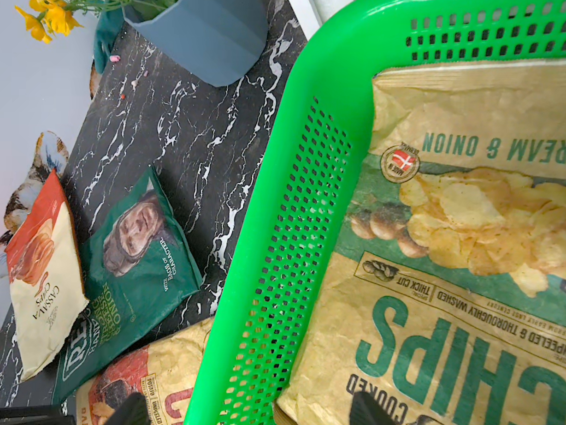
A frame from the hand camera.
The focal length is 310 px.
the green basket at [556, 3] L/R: right
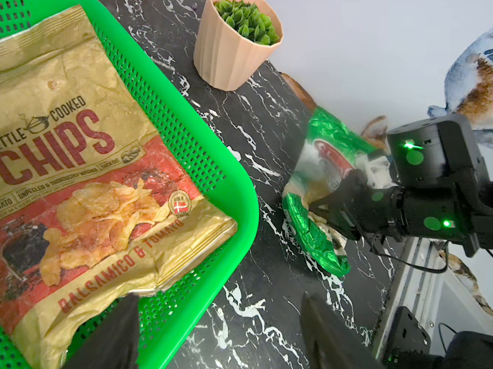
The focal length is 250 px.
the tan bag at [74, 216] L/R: left
